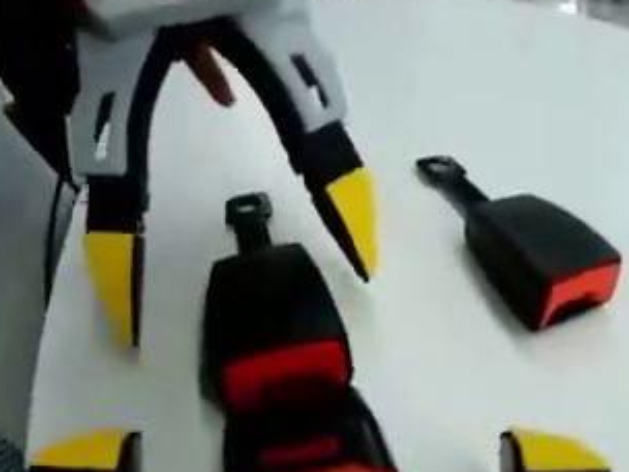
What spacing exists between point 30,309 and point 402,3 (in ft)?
3.920

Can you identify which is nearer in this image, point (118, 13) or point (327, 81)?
point (118, 13)

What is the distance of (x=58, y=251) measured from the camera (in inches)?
10.74

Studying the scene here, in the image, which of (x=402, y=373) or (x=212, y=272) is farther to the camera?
(x=212, y=272)

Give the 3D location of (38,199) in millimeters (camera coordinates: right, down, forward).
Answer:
(-210, -29, 284)

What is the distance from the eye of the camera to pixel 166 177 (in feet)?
1.049

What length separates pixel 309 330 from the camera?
14.3 cm

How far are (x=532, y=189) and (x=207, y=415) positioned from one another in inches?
9.02

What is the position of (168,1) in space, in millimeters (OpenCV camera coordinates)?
(-48, -79, 126)

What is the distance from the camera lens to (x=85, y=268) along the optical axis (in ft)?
0.772

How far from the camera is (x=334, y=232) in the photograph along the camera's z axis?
0.185 metres

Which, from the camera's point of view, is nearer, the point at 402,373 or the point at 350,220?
the point at 402,373

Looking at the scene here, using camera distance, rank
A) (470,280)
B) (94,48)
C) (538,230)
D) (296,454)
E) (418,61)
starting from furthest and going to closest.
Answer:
(418,61) > (470,280) > (538,230) > (94,48) > (296,454)

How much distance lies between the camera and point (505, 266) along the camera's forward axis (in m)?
0.176

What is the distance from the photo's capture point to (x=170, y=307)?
0.665 ft

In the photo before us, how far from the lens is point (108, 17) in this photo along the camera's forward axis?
0.125 meters

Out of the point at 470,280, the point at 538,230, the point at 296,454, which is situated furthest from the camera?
the point at 470,280

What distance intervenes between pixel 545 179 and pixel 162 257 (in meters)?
0.249

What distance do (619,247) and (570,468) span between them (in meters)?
0.175

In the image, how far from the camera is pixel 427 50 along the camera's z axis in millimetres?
575

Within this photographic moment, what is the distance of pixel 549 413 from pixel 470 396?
3.2cm

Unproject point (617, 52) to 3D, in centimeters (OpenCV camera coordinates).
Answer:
(54.6, -33.0, 59.3)

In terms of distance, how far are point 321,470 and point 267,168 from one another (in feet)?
0.772
